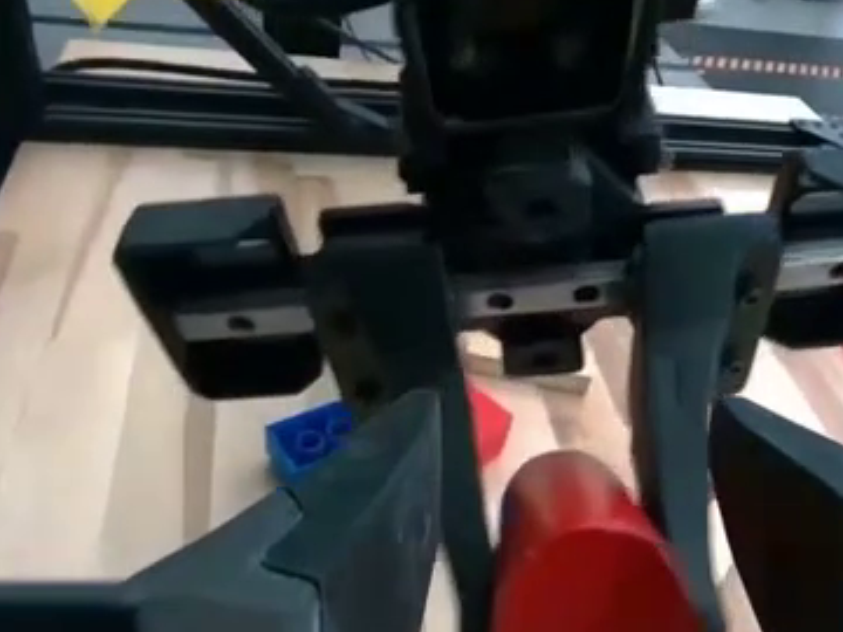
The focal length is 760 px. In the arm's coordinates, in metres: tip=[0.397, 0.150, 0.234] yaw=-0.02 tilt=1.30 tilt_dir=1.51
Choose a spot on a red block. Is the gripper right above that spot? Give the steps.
Red block: pixel (588, 555)
Going straight down, the gripper lands at: (570, 492)
Gap right in the picture ≈ 0.001 m
Gap up in the picture ≈ -0.012 m
Picture right, in the arm's axes = (cos(yaw), sin(yaw)) = (cos(-0.02), sin(-0.02)) = (1.000, -0.020)
Picture up, in the arm's axes = (-sin(yaw), cos(yaw)) = (0.020, 1.000)
Move = gap right × picture right + gap up × picture up = 0.001 × (1.000, -0.020) + (-0.012) × (0.020, 1.000) = (0.001, -0.012) m
Target = tip + move = (0.397, 0.150) + (0.001, -0.012) = (0.398, 0.138) m
Distance to move = √(0.001² + (-0.012)²) = 0.012 m
Lined up (within 0.02 m)? 0.012 < 0.02, so yes
